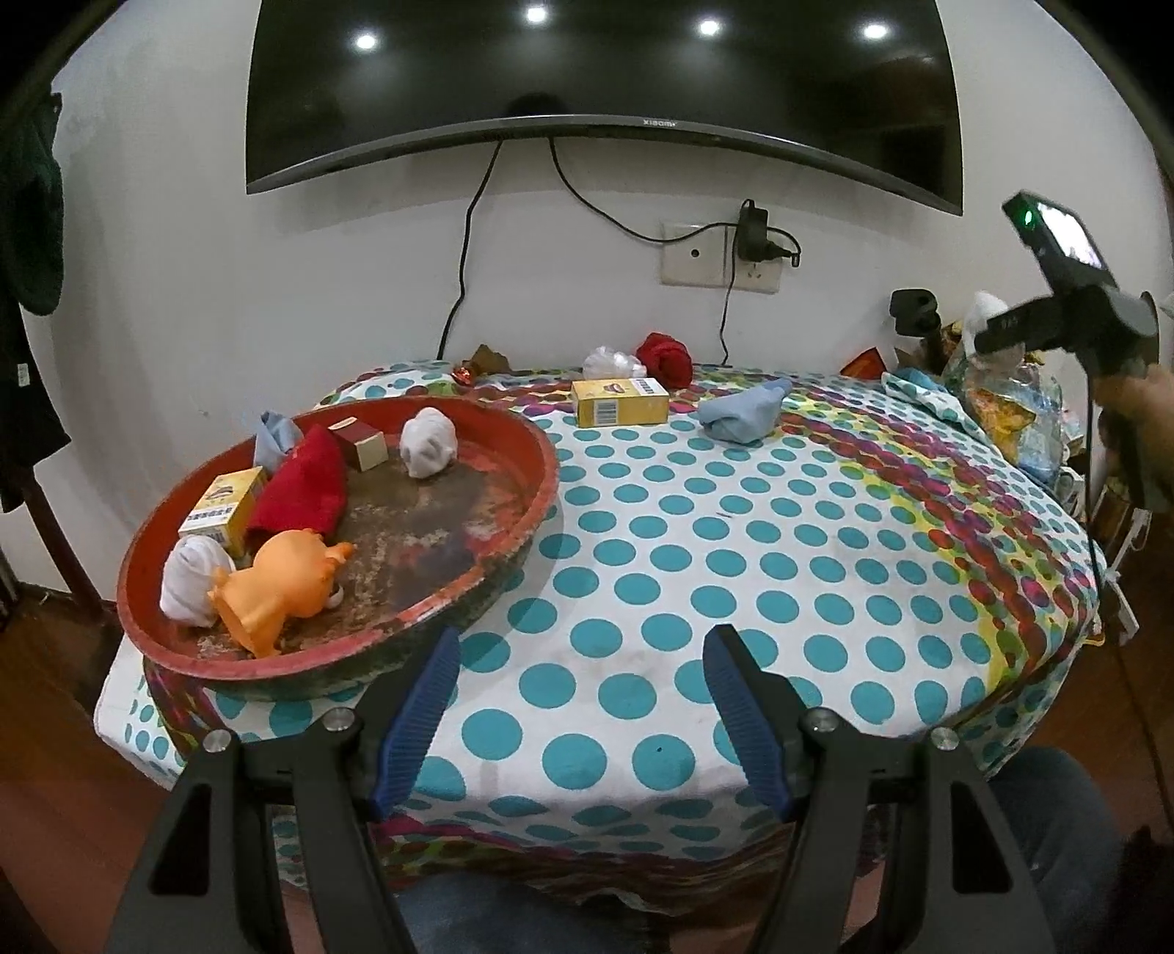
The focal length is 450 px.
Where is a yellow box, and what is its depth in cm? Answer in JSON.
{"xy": [621, 402], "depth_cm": 40.4}
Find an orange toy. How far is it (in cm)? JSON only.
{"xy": [282, 587], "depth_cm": 18.4}
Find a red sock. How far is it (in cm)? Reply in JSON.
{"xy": [664, 358], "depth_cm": 48.5}
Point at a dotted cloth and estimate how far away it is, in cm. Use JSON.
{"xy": [734, 557], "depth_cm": 25.6}
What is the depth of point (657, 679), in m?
0.19
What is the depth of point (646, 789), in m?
0.15
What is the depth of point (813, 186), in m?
0.44
